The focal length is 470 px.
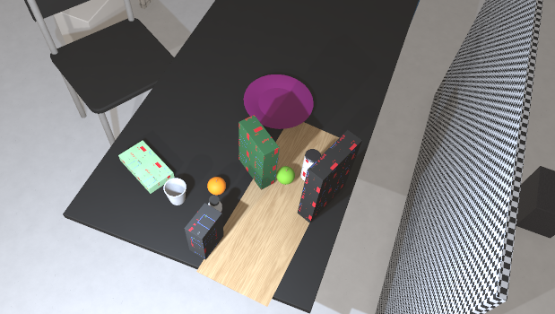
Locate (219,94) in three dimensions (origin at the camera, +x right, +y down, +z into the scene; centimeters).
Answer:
(-21.7, -23.3, 180.1)

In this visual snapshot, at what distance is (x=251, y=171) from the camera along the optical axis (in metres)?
1.59

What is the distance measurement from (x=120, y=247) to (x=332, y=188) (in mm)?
1175

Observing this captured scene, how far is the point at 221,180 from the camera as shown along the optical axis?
1.54m

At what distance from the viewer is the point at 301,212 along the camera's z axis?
152.4 centimetres

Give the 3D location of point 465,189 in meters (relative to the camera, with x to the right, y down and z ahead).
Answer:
(0.551, 0.095, 1.355)

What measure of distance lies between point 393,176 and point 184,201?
1.32 metres

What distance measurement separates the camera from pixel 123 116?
257.8 centimetres

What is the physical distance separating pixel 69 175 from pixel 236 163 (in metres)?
1.13

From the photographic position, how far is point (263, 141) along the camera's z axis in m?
1.44

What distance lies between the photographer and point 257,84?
5.977ft

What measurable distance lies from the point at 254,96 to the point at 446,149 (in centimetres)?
78.9

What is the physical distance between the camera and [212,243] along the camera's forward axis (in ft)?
4.65

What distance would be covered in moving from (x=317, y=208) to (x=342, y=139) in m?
0.25

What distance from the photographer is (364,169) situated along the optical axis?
2.50 m

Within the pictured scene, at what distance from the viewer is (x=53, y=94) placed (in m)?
2.62

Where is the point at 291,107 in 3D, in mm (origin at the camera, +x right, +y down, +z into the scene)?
(55, -186, 1788)

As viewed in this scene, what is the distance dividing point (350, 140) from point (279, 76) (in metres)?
0.57
